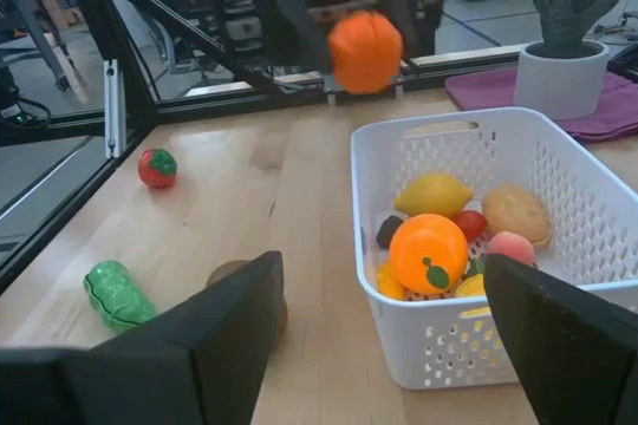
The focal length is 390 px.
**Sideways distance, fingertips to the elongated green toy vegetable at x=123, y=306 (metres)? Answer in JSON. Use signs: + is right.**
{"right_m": -0.169}

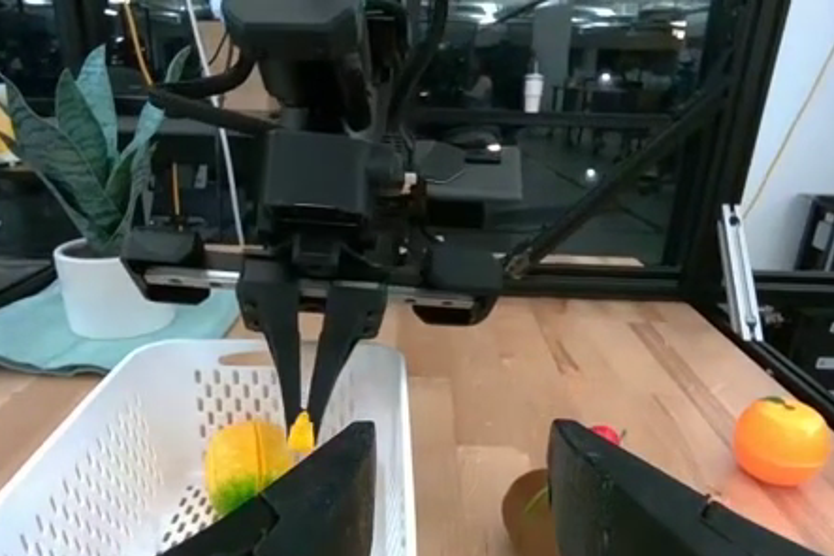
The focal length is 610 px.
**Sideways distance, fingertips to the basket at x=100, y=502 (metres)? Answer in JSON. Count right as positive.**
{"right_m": -0.148}

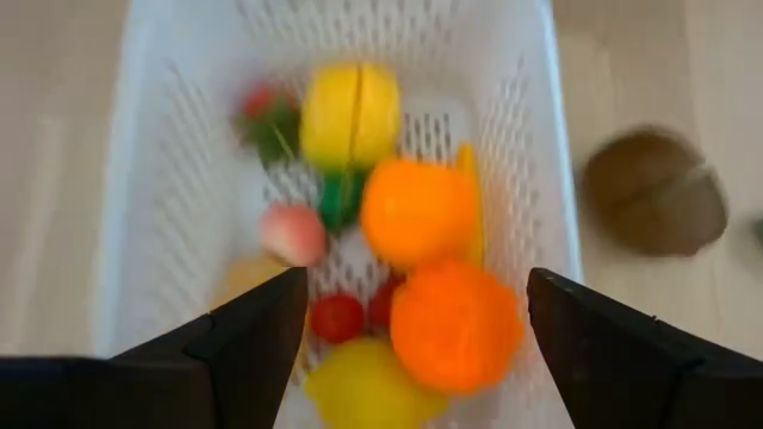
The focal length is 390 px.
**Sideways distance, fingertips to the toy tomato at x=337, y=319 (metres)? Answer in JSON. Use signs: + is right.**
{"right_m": -0.032}

